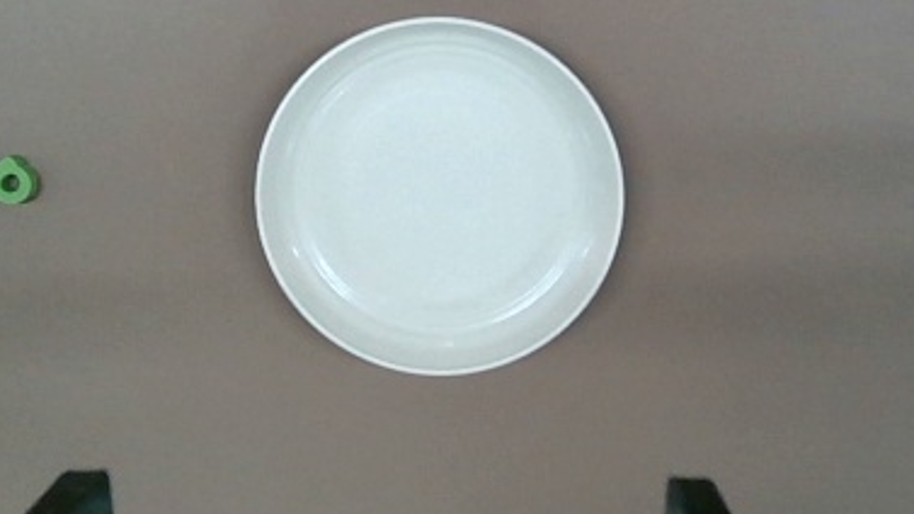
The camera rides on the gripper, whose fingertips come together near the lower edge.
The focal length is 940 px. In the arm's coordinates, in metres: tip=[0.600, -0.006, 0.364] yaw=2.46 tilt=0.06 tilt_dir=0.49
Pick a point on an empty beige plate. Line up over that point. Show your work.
Empty beige plate: at (440, 192)
Where the gripper would land: (447, 155)
Error right in the picture ≈ -0.005 m
Error up in the picture ≈ -0.021 m
Picture right, in the arm's axes = (cos(yaw), sin(yaw)) = (cos(2.46), sin(2.46)) = (-0.777, 0.630)
Picture up, in the arm's axes = (-sin(yaw), cos(yaw)) = (-0.630, -0.777)
Move = error right × picture right + error up × picture up = -0.005 × (-0.777, 0.630) + (-0.021) × (-0.630, -0.777) = (0.017, 0.013) m
Target = tip + move = (0.600, -0.006) + (0.017, 0.013) = (0.617, 0.007) m
Distance to move = √(0.017² + 0.013²) = 0.021 m
Lined up to begin with (within 0.02 m)? 0.021 ≥ 0.02, so no
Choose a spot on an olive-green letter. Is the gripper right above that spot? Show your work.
Olive-green letter: at (8, 180)
Where the gripper would land: (447, 155)
Error right in the picture ≈ -0.251 m
Error up in the picture ≈ -0.013 m
Picture right, in the arm's axes = (cos(yaw), sin(yaw)) = (cos(2.46), sin(2.46)) = (-0.777, 0.630)
Picture up, in the arm's axes = (-sin(yaw), cos(yaw)) = (-0.630, -0.777)
Move = error right × picture right + error up × picture up = -0.251 × (-0.777, 0.630) + (-0.013) × (-0.630, -0.777) = (0.203, -0.148) m
Target = tip + move = (0.600, -0.006) + (0.203, -0.148) = (0.803, -0.154) m
Distance to move = √(0.203² + (-0.148)²) = 0.251 m
Lined up (within 0.02 m)? 0.251 ≥ 0.02, so no
